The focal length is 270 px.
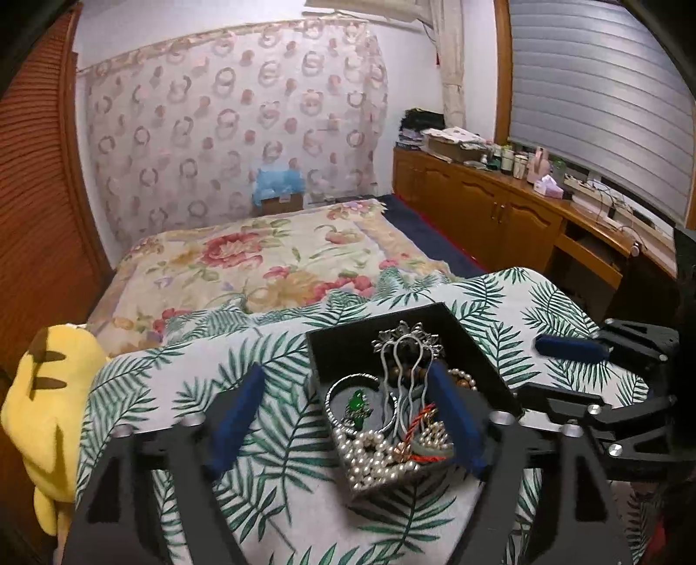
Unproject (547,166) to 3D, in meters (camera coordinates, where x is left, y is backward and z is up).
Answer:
(-1.143, -1.073, 0.738)

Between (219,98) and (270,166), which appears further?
(270,166)

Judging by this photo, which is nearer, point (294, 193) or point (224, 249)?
point (224, 249)

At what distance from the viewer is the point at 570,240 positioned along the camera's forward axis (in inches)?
34.79

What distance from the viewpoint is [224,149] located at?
5.033 ft

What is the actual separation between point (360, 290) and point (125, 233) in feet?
6.406

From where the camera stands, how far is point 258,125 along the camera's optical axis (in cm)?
153.9

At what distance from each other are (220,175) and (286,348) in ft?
6.071

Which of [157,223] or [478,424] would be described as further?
[157,223]

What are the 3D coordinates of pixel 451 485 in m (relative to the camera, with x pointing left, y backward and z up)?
(-0.079, -0.155, -0.145)

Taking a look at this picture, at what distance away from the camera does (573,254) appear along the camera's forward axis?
88.4 cm

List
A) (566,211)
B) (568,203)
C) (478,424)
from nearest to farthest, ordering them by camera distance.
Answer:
(478,424), (566,211), (568,203)

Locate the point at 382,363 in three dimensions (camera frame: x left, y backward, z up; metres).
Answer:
(-0.032, -0.240, -0.063)

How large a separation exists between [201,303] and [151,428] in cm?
63.0

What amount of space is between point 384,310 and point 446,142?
5.244 feet

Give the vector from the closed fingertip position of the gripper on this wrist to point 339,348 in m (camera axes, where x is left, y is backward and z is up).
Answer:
(0.007, -0.089, -0.009)

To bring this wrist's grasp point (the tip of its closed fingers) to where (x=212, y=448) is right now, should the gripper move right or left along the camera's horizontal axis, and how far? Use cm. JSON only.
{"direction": "left", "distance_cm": 3.9}

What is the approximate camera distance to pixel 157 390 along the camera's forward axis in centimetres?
21.1

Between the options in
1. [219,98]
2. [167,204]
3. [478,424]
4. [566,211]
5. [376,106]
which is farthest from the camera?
[376,106]

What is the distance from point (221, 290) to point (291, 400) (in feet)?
2.267

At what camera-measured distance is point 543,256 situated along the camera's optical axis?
1.055 meters

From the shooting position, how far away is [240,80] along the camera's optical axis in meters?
1.273

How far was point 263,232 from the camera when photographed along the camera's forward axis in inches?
44.34

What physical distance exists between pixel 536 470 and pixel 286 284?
2.539ft

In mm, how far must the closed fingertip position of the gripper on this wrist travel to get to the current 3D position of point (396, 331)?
106

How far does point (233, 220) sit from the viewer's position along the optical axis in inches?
72.77

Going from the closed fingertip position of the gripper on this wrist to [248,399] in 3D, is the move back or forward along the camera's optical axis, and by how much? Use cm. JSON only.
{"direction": "back", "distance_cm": 4.1}
